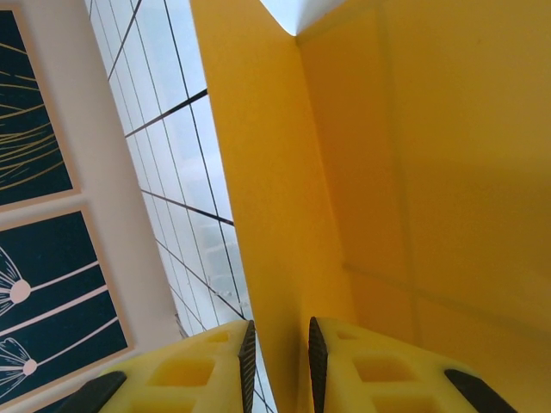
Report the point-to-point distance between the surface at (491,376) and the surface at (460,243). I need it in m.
0.045
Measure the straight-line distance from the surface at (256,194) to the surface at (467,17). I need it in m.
0.068
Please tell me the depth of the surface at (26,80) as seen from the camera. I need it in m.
0.578
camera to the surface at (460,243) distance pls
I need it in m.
0.100
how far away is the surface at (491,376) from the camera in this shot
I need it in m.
0.106
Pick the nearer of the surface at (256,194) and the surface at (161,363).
surface at (161,363)
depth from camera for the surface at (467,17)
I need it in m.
0.082
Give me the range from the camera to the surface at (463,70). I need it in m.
0.085
